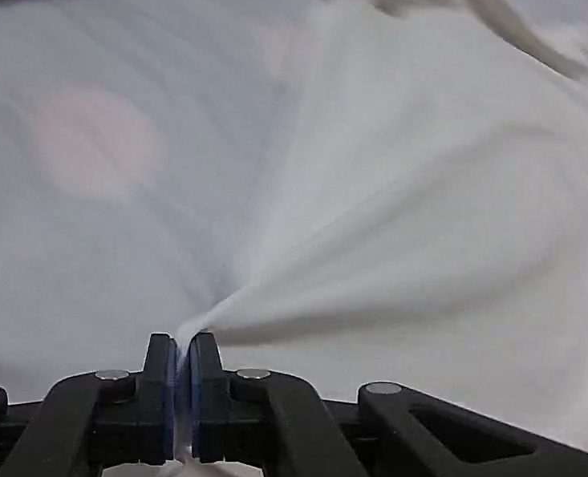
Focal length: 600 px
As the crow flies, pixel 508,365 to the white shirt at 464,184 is 5.0 inches.
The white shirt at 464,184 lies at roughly 15.5 inches from the camera.
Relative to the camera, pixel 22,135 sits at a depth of 11.1 inches.
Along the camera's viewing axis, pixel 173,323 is 10.4 inches out.
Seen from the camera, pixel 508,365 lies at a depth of 13.0 inches.
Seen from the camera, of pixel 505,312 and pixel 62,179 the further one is pixel 505,312.
